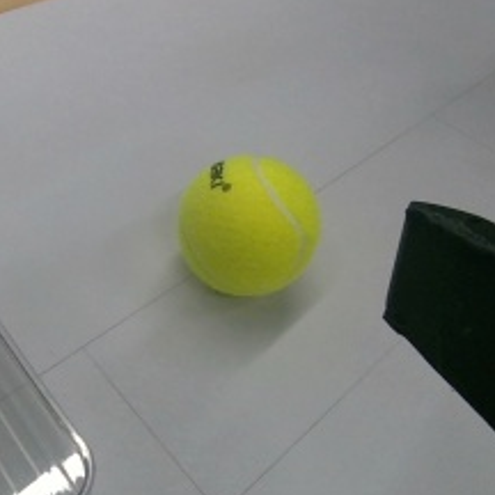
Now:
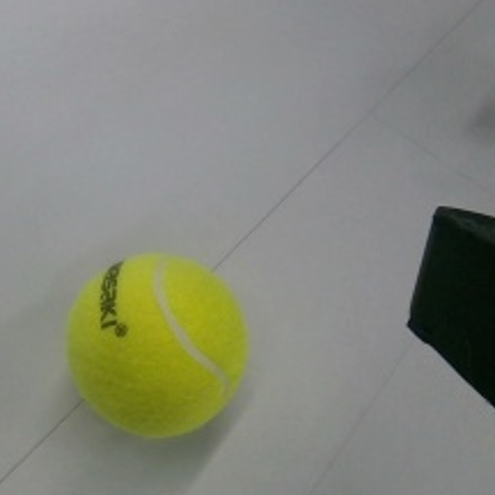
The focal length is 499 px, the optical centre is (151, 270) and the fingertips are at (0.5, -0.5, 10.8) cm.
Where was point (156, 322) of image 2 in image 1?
[253, 181]
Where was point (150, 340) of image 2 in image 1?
[247, 192]
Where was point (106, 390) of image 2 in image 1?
[211, 233]
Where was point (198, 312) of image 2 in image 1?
[284, 182]
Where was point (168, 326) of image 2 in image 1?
[262, 184]
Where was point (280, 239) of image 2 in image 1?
[349, 194]
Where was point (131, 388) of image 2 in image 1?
[230, 228]
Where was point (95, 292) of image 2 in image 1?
[206, 172]
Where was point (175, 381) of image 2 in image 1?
[264, 223]
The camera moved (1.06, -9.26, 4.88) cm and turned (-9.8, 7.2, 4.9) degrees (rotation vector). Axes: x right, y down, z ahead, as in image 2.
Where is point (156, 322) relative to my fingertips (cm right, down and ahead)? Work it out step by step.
Same point in image 1: (253, 181)
Lens distortion: small
Corrected for the turn = (253, 181) rotated by (9.8, -7.2, -4.9) degrees = (180, 85)
Parallax in y = 85 - 322 = -237 px
Pixels from centre = 85 - 270 = -185 px
Depth = (focal length * move down - pixels from centre * move ahead) / parallax = (499 * (-9.26) - (-185) * 4.88) / (-237) = (-4620.74 - (-902.8)) / (-237) = -3717.94 / (-237) = 15.7 cm
Right of the camera = (x - centre x) * depth / focal length = (156 - 151) * 15.7 / 499 = 0.2 cm
Down from the camera = (y - centre y) * depth / focal length = (322 - 270) * 15.7 / 499 = 1.6 cm
Offset = (right, down, depth) - fingertips = (0.2, 1.6, 15.7) - (0.5, -0.5, 10.8) = (-0.3, 2.1, 4.9) cm
Between the fingers? no
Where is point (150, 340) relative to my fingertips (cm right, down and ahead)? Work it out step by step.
Same point in image 1: (247, 192)
Lens distortion: small
Corrected for the turn = (247, 192) rotated by (9.8, -7.2, -4.9) degrees = (175, 98)
Parallax in y = 98 - 340 = -242 px
Pixels from centre = 98 - 270 = -172 px
Depth = (focal length * move down - pixels from centre * move ahead) / parallax = (499 * (-9.26) - (-172) * 4.88) / (-242) = (-4620.74 - (-839.36)) / (-242) = -3781.38 / (-242) = 15.6 cm
Right of the camera = (x - centre x) * depth / focal length = (150 - 151) * 15.6 / 499 = 0.0 cm
Down from the camera = (y - centre y) * depth / focal length = (340 - 270) * 15.6 / 499 = 2.2 cm
Offset = (right, down, depth) - fingertips = (0.0, 2.2, 15.6) - (0.5, -0.5, 10.8) = (-0.5, 2.7, 4.8) cm
Between the fingers? no
